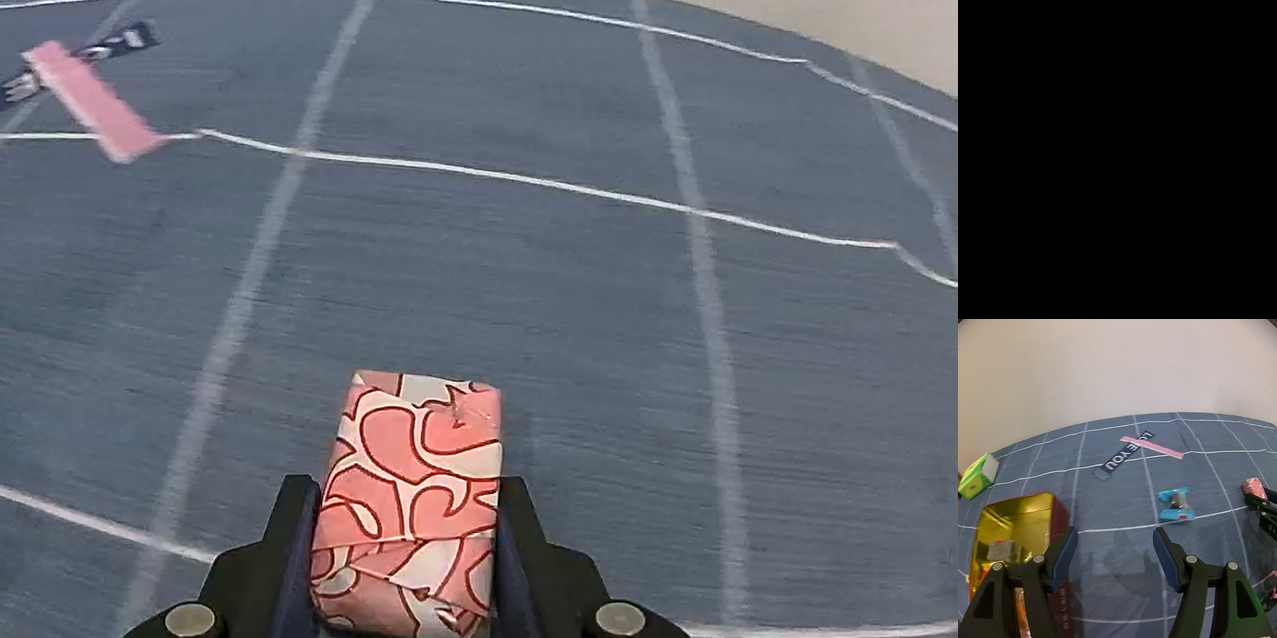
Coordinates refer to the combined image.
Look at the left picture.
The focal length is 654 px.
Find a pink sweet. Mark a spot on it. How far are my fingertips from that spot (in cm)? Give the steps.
Where the fingertips would meet: pixel (407, 507), depth ≈ 12.9 cm
Pink sweet: pixel (419, 499), depth ≈ 10.7 cm
Forward = object depth − fingertip depth = 10.7 − 12.9 = -2.2 cm
Right of the fingertips ≈ 0.2 cm
Down from the fingertips ≈ -0.8 cm
Straight-line distance = √(forward² + right² + down²) = √((-2.2)² + 0.2² + (-0.8)²) = 2.3 cm
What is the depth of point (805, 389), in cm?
15.2
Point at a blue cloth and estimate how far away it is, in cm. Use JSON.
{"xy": [723, 350], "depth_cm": 15.9}
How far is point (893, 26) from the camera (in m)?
0.251
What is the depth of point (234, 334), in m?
0.160
